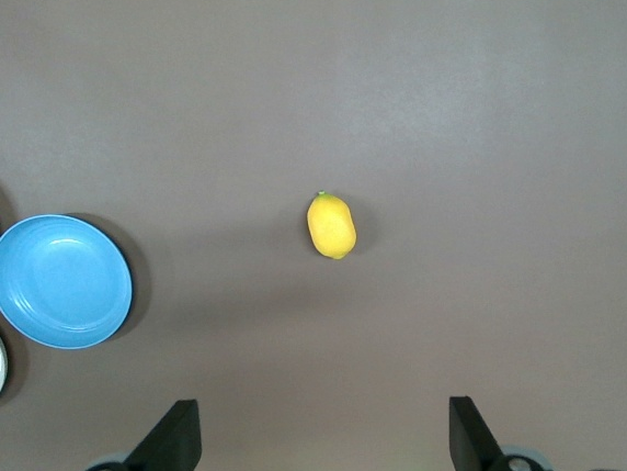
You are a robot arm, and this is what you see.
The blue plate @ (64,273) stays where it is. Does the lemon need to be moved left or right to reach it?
left
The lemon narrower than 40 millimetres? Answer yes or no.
no
